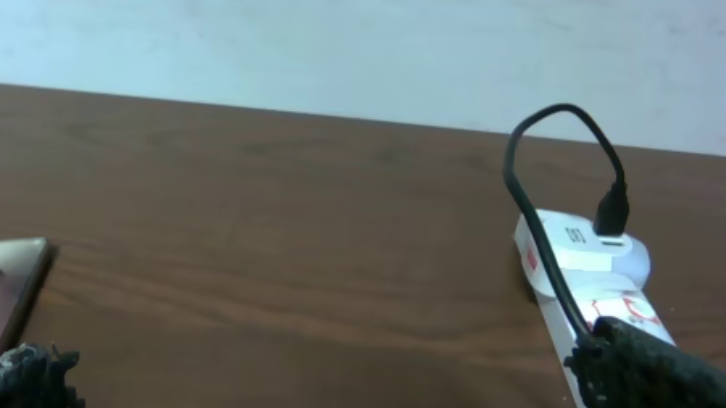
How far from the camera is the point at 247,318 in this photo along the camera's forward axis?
0.330 m

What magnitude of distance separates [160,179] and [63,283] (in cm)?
14.6

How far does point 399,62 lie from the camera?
0.587 metres

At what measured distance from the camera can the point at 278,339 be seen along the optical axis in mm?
319

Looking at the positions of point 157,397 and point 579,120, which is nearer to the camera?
point 157,397

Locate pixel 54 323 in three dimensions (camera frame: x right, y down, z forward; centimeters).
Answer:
(-19.1, 7.4, 30.5)

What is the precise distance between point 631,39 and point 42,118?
63.6 cm

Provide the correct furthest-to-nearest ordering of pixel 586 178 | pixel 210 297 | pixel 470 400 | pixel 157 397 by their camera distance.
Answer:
pixel 586 178 → pixel 210 297 → pixel 470 400 → pixel 157 397

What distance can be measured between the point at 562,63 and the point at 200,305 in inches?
18.16

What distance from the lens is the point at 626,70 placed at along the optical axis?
23.14 inches

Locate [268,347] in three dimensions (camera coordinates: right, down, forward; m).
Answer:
(-0.057, 0.086, 0.313)

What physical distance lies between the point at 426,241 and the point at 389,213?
0.044 m

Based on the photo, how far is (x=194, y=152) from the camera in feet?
1.667

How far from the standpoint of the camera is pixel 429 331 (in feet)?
1.118

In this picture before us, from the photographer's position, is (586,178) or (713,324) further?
(586,178)

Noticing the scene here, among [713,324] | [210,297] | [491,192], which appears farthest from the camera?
[491,192]

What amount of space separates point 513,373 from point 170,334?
8.14 inches

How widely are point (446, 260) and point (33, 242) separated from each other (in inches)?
11.89

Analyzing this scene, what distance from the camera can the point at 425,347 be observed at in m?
0.330

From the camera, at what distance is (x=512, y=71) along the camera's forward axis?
0.592m

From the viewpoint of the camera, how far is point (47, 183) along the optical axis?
0.435 meters

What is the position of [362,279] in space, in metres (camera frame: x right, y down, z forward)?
(-0.002, 0.054, 0.376)

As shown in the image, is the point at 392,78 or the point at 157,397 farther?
the point at 392,78
